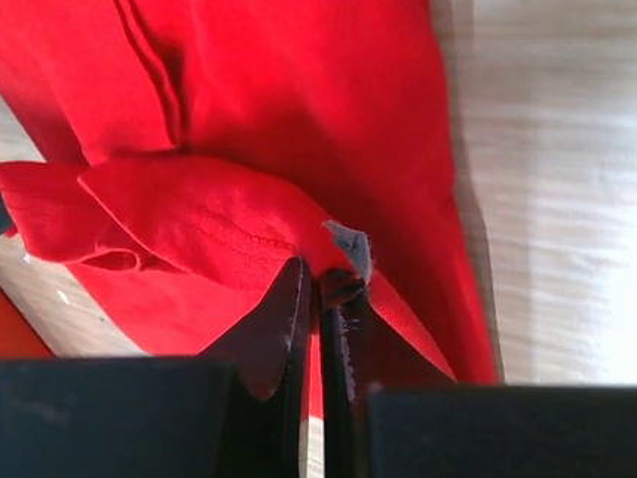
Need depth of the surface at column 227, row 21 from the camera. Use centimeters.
15.6
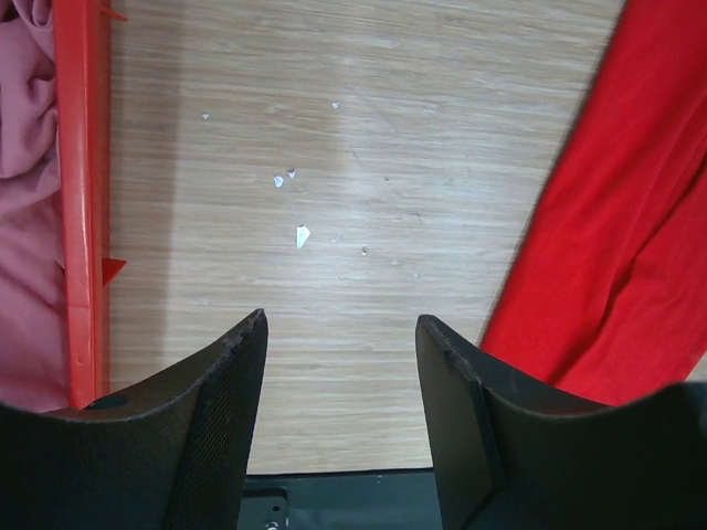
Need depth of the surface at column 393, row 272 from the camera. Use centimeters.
32.7
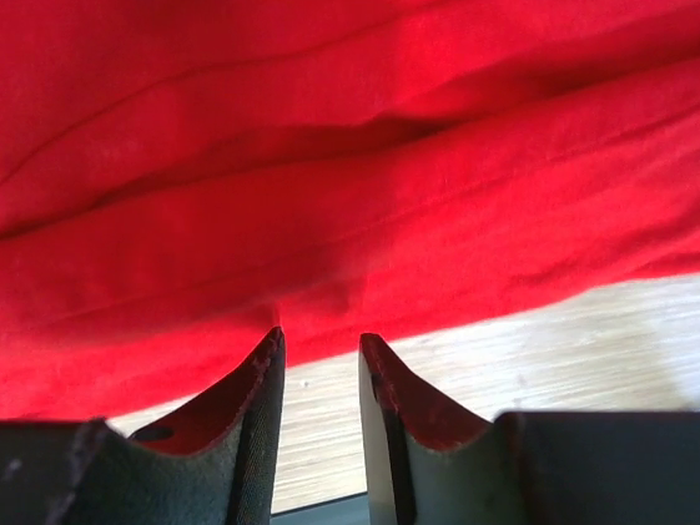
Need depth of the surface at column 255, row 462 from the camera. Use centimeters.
7.9
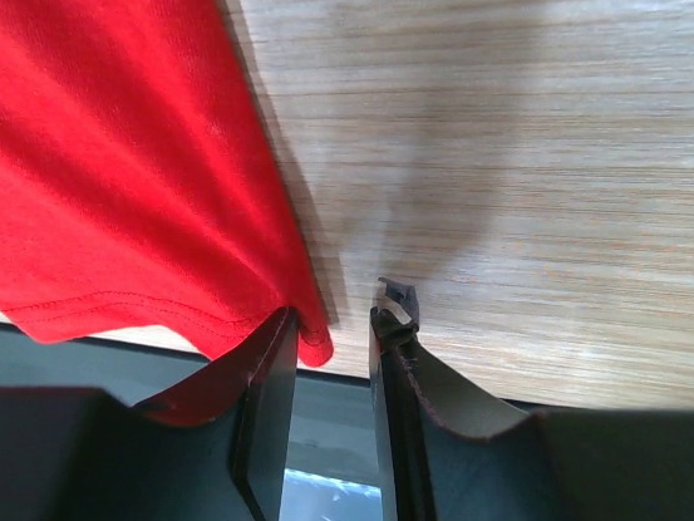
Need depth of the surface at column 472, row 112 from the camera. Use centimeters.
9.4
